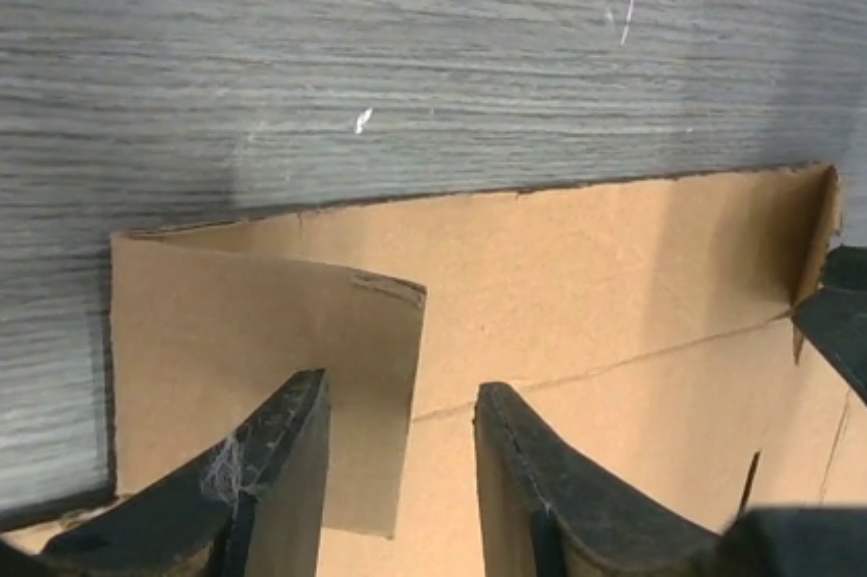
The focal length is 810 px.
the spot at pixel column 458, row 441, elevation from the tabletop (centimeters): 0
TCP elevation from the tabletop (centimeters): 4
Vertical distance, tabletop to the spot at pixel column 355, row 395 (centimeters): 4
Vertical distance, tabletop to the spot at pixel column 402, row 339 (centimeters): 4
